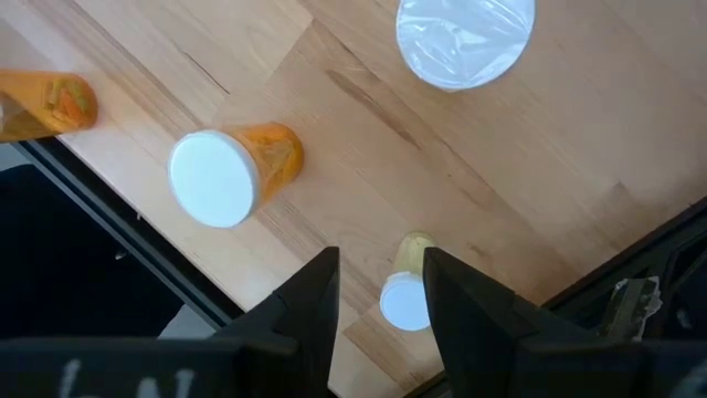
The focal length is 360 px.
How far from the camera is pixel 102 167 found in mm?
253

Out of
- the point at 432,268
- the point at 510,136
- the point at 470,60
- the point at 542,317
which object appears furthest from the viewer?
the point at 510,136

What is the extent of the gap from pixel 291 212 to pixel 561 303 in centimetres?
16.6

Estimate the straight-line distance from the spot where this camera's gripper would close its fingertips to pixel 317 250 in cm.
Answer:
12.8

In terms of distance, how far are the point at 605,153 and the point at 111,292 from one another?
29.59 inches

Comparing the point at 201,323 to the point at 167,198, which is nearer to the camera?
the point at 167,198

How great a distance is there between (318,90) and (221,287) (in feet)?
0.524

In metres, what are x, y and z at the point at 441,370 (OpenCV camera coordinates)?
(0.059, 0.114, 0.237)

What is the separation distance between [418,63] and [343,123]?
0.083 meters

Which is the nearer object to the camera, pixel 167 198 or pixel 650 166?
pixel 650 166

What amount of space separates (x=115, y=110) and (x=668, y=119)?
0.316 meters

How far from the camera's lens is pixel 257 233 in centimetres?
23.9

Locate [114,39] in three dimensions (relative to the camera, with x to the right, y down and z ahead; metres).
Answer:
(-0.149, -0.100, 0.220)

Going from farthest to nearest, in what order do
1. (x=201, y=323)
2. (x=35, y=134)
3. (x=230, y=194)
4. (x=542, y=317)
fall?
(x=201, y=323) → (x=35, y=134) → (x=230, y=194) → (x=542, y=317)

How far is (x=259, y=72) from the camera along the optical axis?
0.205 metres

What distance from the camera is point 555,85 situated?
0.569 feet

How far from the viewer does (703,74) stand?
0.520 ft

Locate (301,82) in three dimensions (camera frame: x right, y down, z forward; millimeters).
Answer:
(-29, -67, 201)

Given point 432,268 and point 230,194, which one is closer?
point 432,268

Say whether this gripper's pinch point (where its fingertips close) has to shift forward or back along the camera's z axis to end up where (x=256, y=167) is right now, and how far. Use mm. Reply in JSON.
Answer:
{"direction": "forward", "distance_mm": 45}

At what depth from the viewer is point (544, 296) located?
0.207 metres

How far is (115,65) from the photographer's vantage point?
0.226 m

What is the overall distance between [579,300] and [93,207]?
1.062 feet

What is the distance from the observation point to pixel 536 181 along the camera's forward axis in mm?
189

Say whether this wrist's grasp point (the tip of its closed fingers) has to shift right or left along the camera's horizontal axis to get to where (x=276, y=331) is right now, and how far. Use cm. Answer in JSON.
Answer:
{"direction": "left", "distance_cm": 2.3}

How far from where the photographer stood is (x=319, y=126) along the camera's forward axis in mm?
207

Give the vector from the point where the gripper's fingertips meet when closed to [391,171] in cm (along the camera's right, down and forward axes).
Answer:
(1.2, -3.5, 9.6)
